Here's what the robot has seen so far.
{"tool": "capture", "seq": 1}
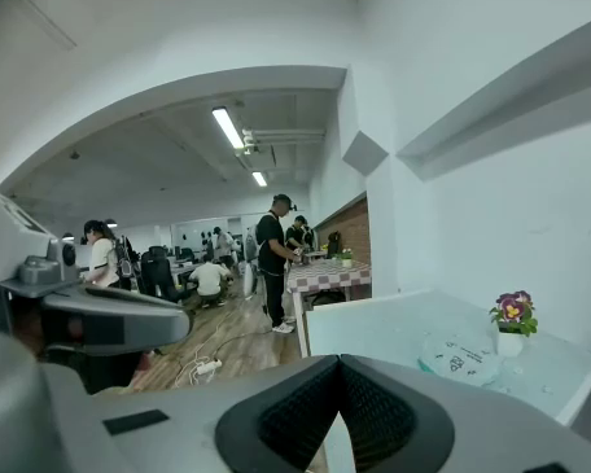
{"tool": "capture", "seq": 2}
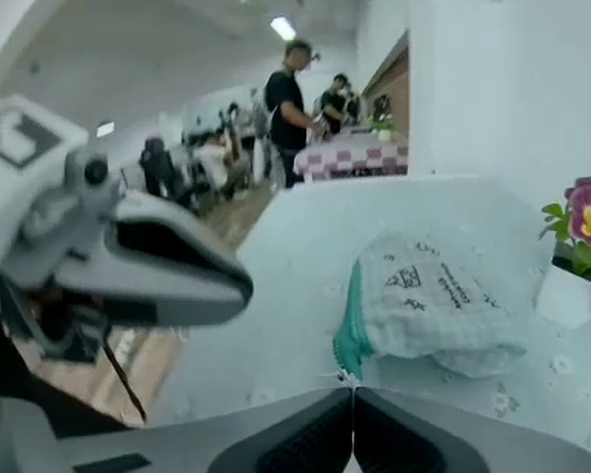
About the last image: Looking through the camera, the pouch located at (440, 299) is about 138 mm away.
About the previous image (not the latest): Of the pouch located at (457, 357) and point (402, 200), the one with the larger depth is point (402, 200).
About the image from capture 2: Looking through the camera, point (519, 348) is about 105 mm away.
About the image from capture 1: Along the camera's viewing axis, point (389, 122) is 937 mm out.
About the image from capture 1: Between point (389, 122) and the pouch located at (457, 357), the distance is 1139 mm.
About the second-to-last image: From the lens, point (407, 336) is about 451 mm away.
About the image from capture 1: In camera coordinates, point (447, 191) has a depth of 733 mm.
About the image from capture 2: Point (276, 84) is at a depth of 1802 mm.
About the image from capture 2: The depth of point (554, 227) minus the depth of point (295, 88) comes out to -1693 mm.
